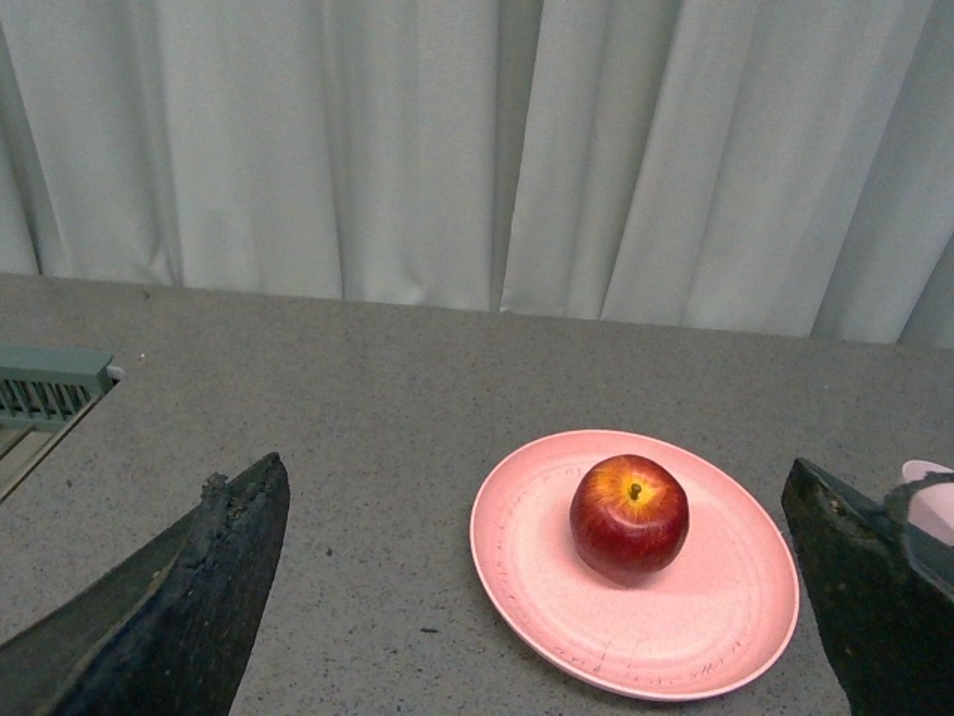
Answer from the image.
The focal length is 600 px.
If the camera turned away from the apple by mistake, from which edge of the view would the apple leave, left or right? right
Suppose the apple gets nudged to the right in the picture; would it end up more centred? no
